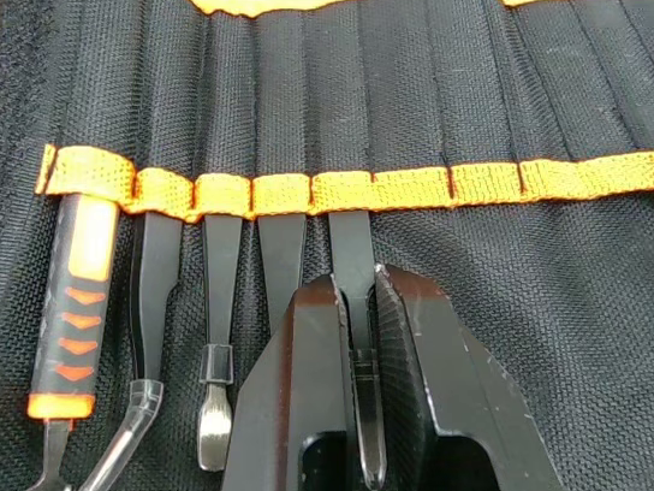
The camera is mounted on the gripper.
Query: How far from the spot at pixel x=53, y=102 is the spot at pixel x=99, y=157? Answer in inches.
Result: 0.6 inches
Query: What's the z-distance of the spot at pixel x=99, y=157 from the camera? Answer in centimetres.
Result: 9.8 centimetres
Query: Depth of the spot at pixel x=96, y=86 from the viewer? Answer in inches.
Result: 4.1 inches
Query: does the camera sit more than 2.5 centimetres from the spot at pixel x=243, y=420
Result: yes
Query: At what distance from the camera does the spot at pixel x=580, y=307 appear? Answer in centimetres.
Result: 10.1 centimetres
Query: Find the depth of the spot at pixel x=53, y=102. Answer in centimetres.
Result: 9.7 centimetres
